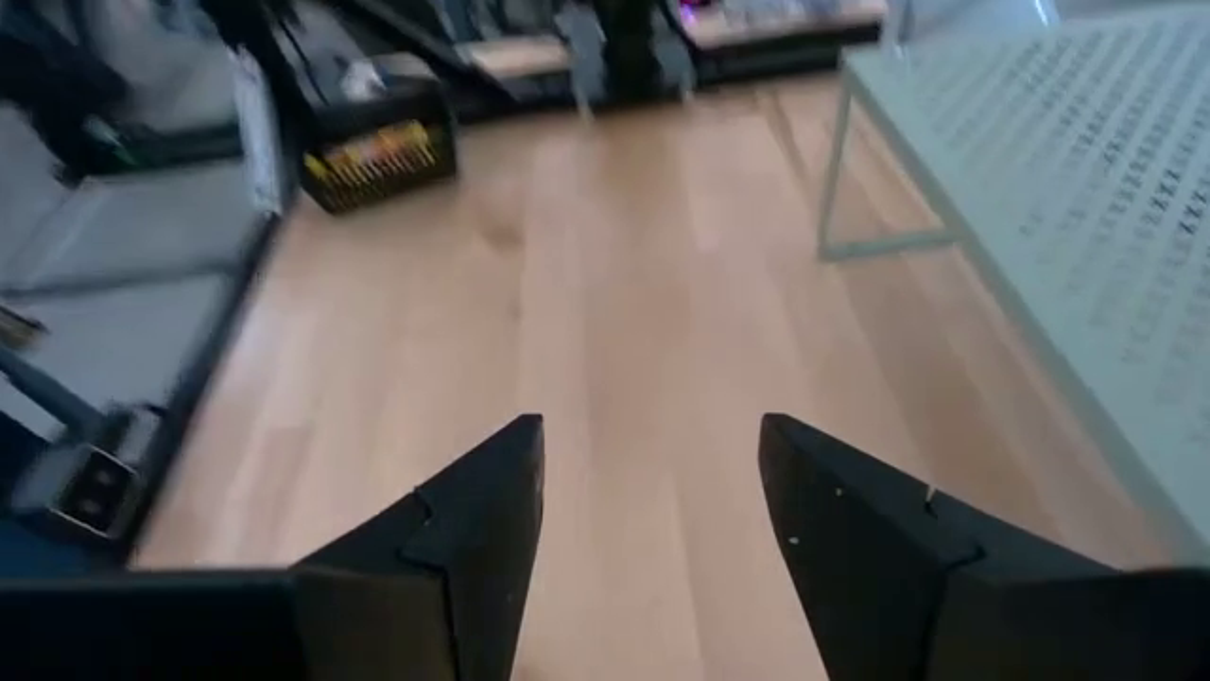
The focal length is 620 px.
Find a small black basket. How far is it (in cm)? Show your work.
Location: (388, 150)
Edges: (302, 173), (450, 122)
Apparent size = √((450 − 302)² + (173 − 122)²) = 157 px
Actual size ≈ 14.3 cm
Depth = focal length × actual size ÷ apparent size = 620 × 14.3 ÷ 157 = 56.5 cm
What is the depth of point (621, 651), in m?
0.300
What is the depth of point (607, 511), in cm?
34.9
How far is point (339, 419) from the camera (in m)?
0.418
